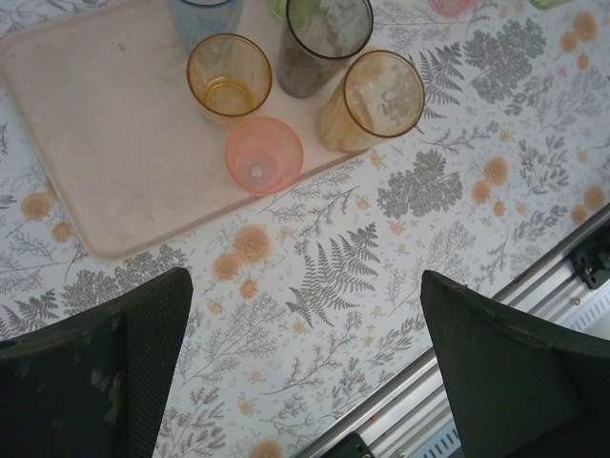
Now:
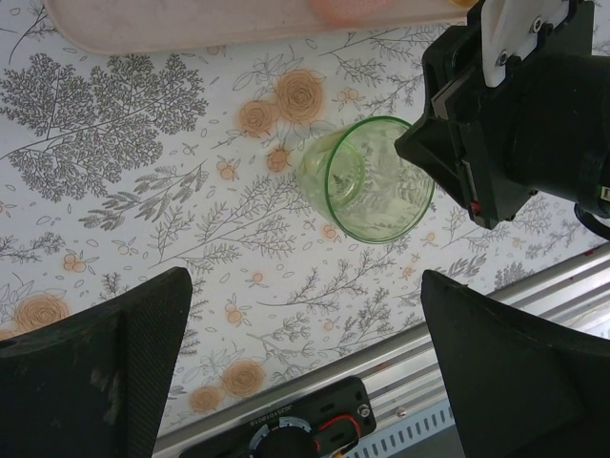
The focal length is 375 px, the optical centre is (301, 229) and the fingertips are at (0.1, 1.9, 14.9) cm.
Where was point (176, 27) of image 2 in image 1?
[161, 227]
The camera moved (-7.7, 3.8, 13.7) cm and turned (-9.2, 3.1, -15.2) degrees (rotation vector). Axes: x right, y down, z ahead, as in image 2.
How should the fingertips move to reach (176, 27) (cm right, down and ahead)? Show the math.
Same point in image 1: (161, 227)
Lens distortion: small
Without the rotation = (161, 227) rotated by (9.2, -3.1, 15.2) degrees = (148, 125)
Shift in y = 125 − 27 = 98 px
Pixels from centre = 125 − 229 = -104 px
Depth = (focal length × move down − pixels from centre × move ahead) ÷ shift = (375 × 3.8 − (-104) × 13.7) ÷ 98 = (1425 − (-1424.8)) ÷ 98 = 2849.8 ÷ 98 = 29.1 cm
Right of the camera ≈ -9.8 cm
Down from the camera ≈ -16.0 cm
From the fingertips = (right, down, depth) − fingertips = (-9.8, -16.0, 29.1) − (0.1, 1.9, 14.9) = (-9.9, -17.9, 14.2) cm
Is that point where the fingertips would close? no
